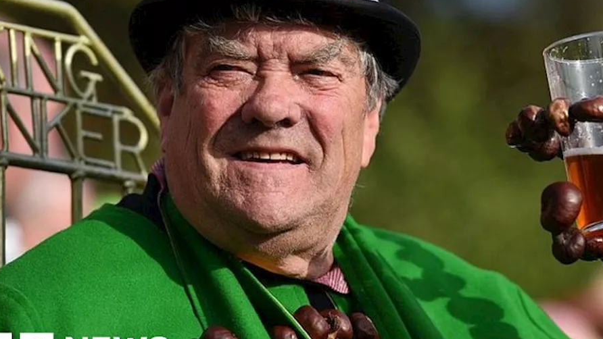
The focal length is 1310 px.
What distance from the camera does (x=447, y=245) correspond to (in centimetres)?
765

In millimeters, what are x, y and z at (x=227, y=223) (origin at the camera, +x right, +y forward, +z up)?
(-167, 2956, -121)

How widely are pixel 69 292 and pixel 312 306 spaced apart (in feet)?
1.92

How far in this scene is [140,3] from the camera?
3087 millimetres

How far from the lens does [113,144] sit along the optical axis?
3.94 meters

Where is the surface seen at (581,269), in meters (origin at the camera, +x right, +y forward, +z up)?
(1.66, 7.70, -0.59)

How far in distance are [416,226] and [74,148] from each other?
4.20 meters

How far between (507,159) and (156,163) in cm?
508

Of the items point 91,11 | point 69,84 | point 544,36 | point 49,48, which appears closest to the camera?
point 69,84

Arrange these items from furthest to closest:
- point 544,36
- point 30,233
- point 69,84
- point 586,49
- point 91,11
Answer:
point 544,36, point 91,11, point 30,233, point 69,84, point 586,49

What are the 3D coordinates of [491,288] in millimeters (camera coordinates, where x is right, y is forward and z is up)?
(526, 3595, -328)

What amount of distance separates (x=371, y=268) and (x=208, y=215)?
503mm

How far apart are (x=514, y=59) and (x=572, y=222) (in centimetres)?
656

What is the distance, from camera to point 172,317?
2.84 metres

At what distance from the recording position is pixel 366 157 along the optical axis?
323cm

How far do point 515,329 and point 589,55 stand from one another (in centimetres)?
112

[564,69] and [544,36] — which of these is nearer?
[564,69]

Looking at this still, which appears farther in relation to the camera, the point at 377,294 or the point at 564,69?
the point at 377,294

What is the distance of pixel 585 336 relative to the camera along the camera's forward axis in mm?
5804

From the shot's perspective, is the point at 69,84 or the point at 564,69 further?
the point at 69,84

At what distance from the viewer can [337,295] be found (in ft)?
10.5

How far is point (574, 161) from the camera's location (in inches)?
98.7

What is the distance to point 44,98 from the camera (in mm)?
3579
